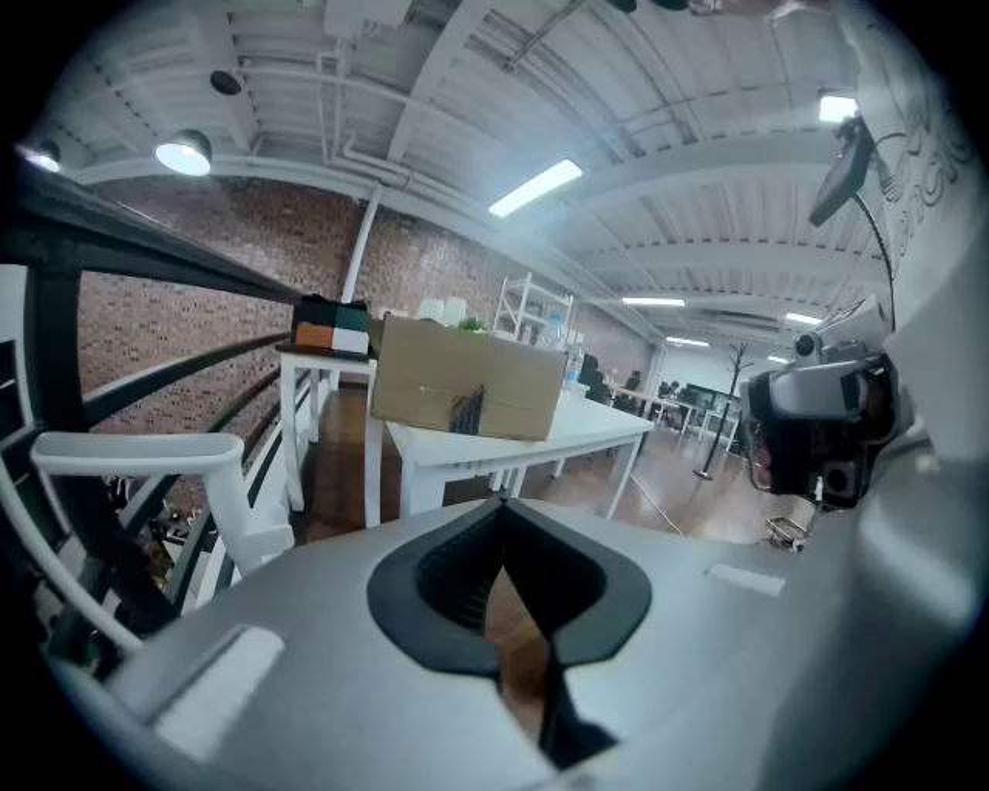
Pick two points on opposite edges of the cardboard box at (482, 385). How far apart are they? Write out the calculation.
Actual size ≈ 23.7 cm
Edge pixels: (379, 365), (556, 400)
Apparent size = sqrt((556 - 379)^2 + (400 - 365)^2) = 180 px
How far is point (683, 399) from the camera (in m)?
4.256
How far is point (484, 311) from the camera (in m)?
3.796
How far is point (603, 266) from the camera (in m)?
3.708
